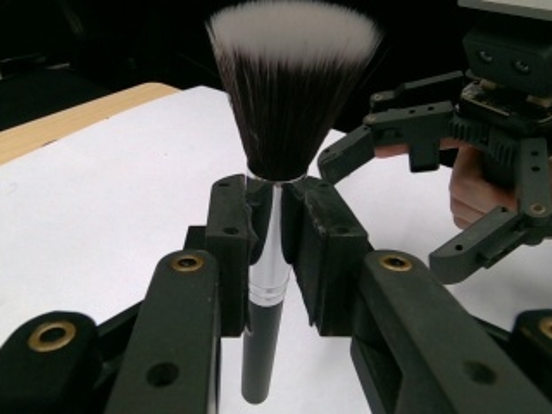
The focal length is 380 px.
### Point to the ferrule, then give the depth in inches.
(266, 250), 4.1 inches

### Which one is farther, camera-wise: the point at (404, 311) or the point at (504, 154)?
The point at (504, 154) is further away.

